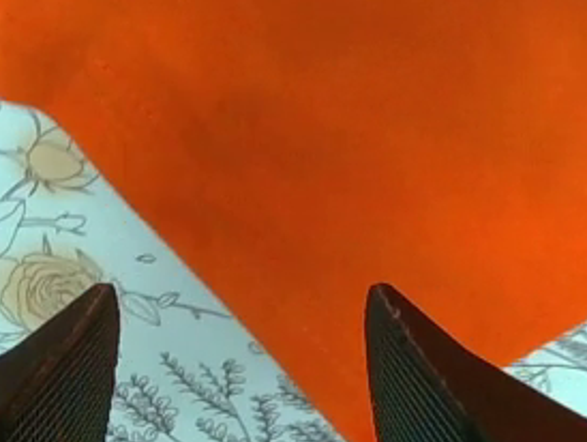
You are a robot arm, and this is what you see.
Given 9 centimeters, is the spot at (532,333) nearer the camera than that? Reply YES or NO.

NO

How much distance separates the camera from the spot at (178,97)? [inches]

7.2 inches

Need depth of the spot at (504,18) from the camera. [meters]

0.165 meters

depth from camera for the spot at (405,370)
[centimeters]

10.9 centimeters

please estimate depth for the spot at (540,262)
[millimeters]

195 millimeters

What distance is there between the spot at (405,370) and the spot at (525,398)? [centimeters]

1.8 centimeters

